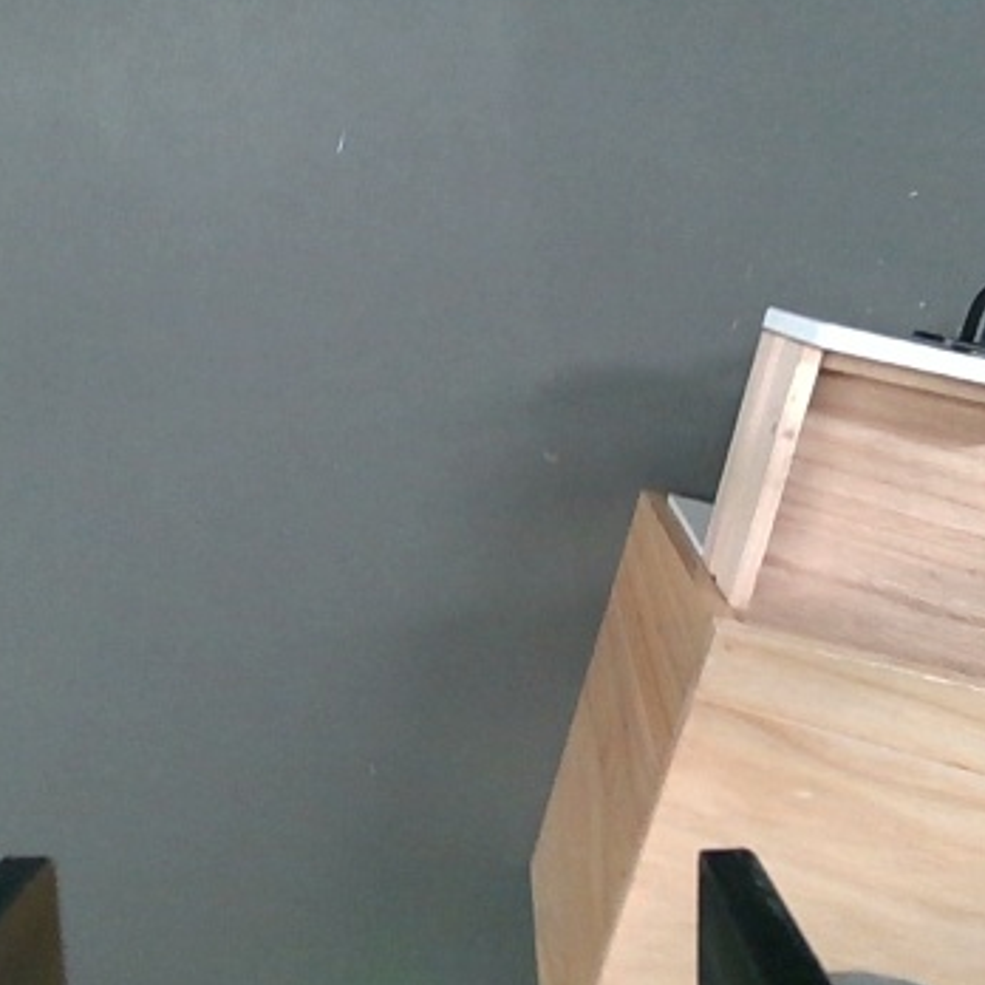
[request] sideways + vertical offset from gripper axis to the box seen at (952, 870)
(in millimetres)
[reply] right: 218 mm / down: 113 mm
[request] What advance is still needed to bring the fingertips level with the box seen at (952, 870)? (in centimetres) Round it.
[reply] 28 cm
